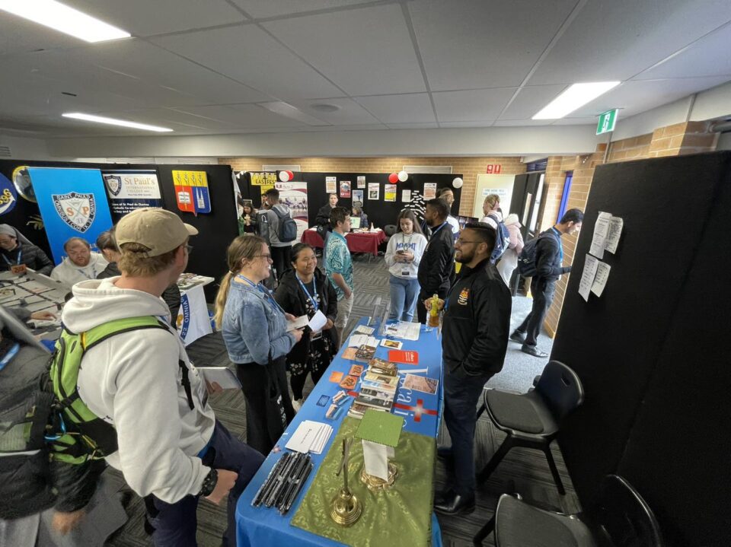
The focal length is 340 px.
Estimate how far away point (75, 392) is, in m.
1.02
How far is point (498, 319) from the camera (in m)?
1.60
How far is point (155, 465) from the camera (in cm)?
98.1
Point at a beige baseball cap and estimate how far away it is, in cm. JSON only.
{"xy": [153, 230], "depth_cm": 108.0}
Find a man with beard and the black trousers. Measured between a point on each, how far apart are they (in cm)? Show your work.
Man with beard: at (470, 354), depth ≈ 163.0 cm
Black trousers: at (265, 402), depth ≈ 177.2 cm
Gap in the image plane ≈ 107.4 cm
Depth gap = 177.2 - 163.0 = 14.2 cm
Distance = √(gap in the image plane² + depth gap²) = √(107.4² + 14.2²) = 108.3 cm
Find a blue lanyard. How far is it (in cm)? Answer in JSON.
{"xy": [263, 292], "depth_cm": 174.3}
